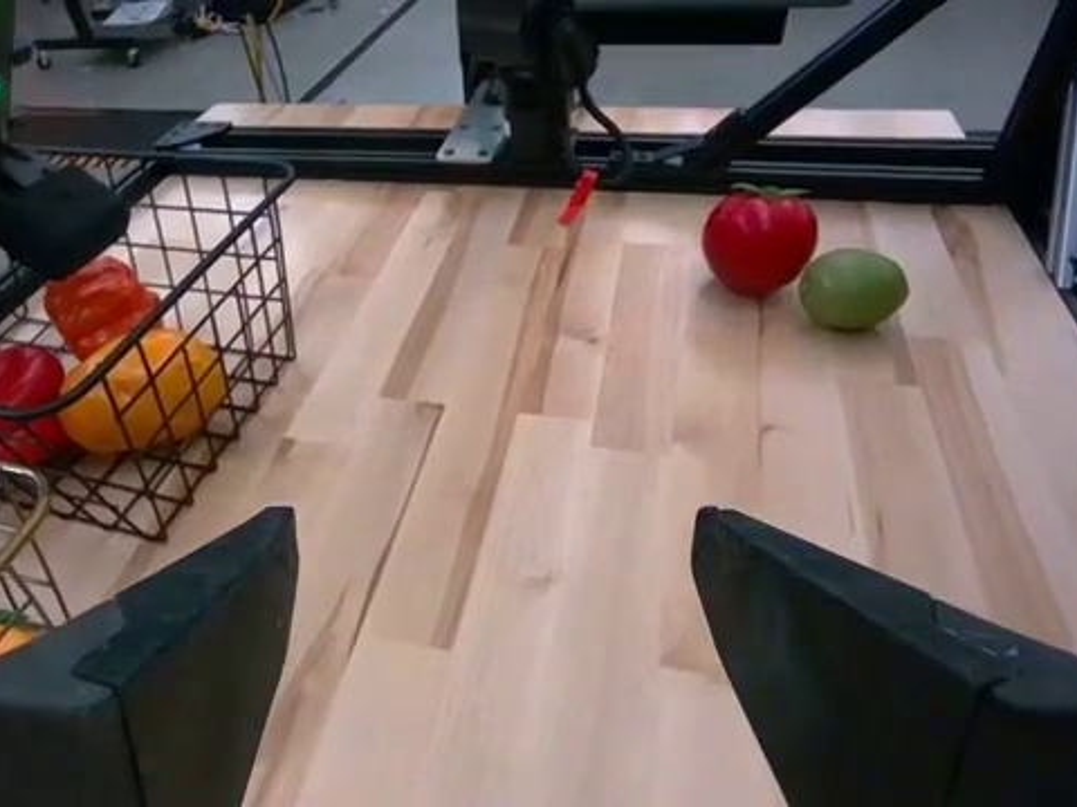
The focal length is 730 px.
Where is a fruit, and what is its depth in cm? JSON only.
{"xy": [853, 283], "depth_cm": 42.8}
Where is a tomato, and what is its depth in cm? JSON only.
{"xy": [763, 232], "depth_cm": 45.2}
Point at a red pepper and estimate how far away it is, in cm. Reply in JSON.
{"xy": [1, 377], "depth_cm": 39.3}
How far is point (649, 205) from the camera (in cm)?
58.5
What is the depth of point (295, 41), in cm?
363.1
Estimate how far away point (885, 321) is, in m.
0.439
